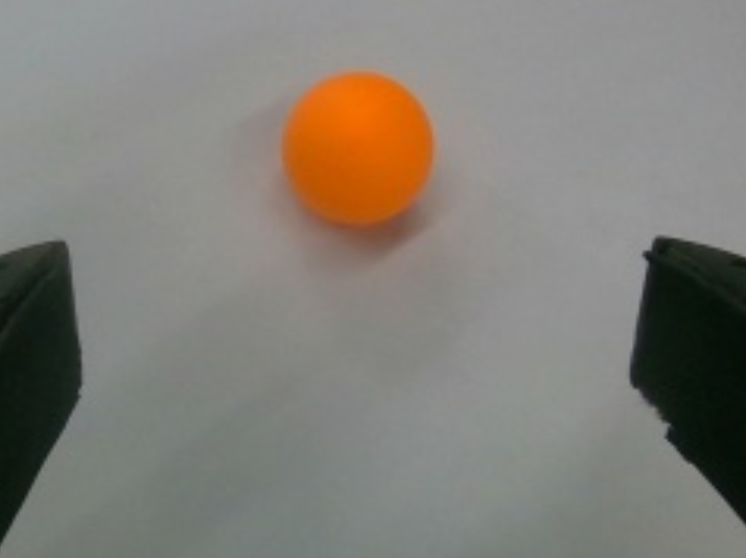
[request] Does the width of the orange ball at pixel x=358, y=142 exceed 5.8 cm?
[a] Yes
[b] No
[reply] b
[request] From the camera, how far is the orange ball at pixel x=358, y=142?
[a] 17 cm
[b] 31 cm
[reply] a
